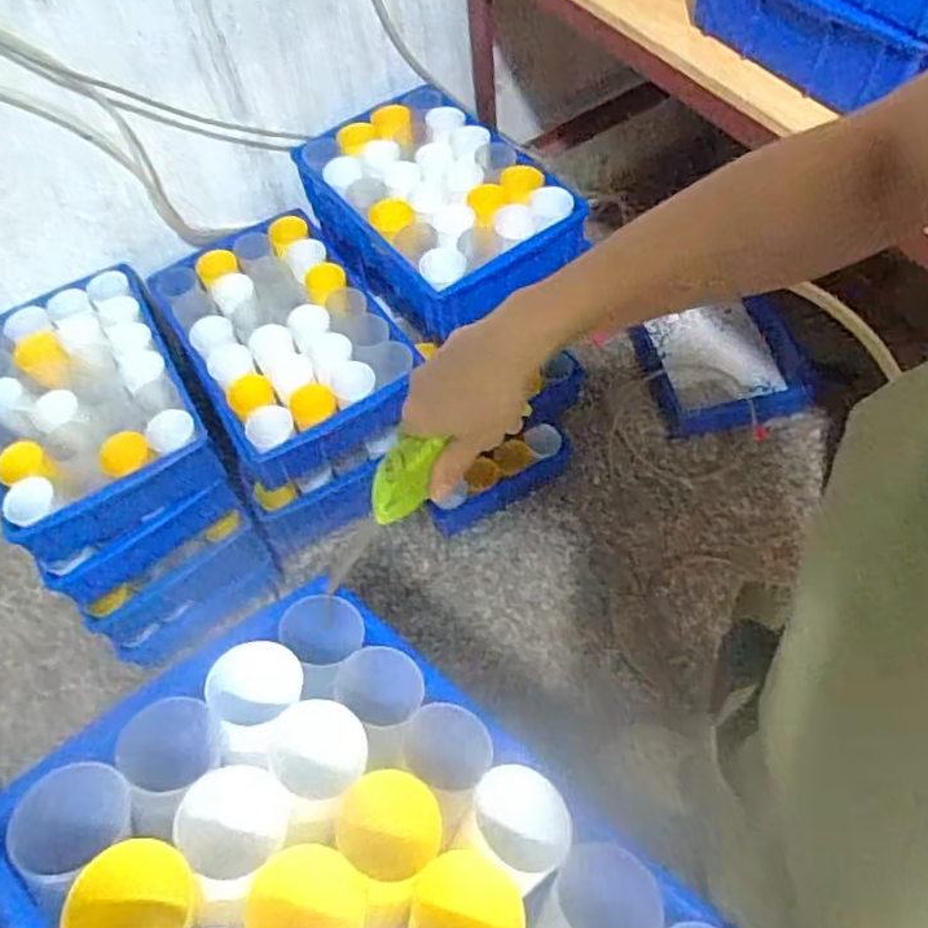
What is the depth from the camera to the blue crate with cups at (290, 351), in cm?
114.5
